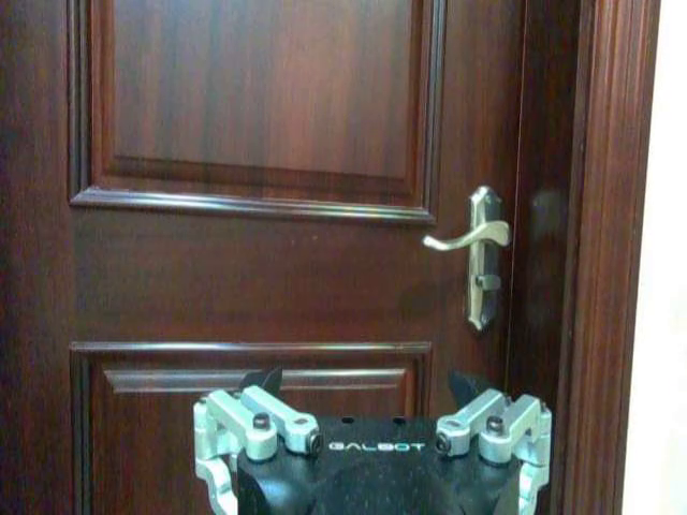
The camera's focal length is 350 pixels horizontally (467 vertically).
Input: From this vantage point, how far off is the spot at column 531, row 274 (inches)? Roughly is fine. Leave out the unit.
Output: 18
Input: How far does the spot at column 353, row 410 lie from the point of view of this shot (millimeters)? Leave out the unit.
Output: 483
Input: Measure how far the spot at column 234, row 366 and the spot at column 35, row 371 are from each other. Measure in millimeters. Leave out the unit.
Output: 230
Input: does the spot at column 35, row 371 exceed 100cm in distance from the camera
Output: No
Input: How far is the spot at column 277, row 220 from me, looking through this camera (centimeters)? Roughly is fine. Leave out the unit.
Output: 45
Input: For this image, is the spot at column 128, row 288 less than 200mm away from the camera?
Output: No
